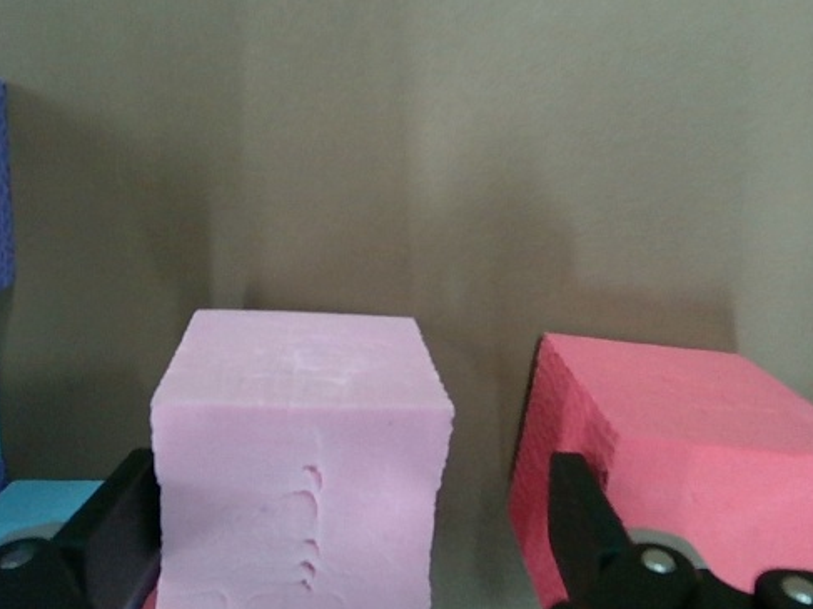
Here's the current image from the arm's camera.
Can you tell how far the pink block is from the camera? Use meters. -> 0.130 meters.
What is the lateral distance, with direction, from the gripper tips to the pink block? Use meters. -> Left 0.009 meters.
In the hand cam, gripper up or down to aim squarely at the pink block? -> Up.
